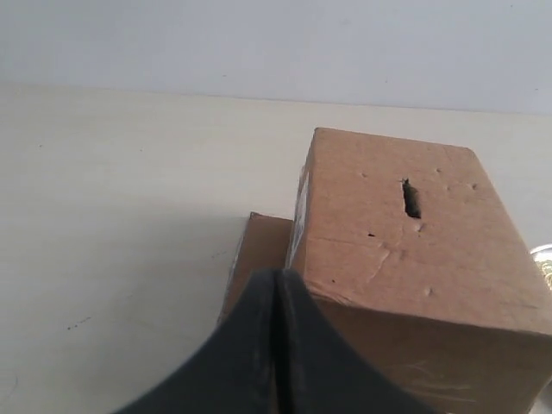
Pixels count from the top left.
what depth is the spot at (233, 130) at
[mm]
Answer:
573
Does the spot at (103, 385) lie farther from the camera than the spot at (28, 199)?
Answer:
No.
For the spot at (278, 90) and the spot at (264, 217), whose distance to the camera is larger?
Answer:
spot at (278, 90)
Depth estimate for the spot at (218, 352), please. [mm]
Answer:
75
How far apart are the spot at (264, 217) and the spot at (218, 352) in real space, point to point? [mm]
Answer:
346
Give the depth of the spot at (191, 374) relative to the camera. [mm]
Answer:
68
